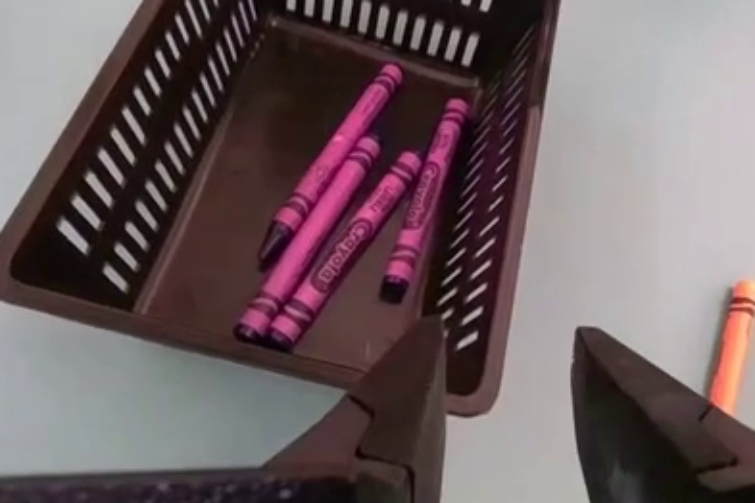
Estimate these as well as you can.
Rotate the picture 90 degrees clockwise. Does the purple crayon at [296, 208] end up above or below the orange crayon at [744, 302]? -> above
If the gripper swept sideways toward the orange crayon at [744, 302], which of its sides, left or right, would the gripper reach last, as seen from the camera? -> right
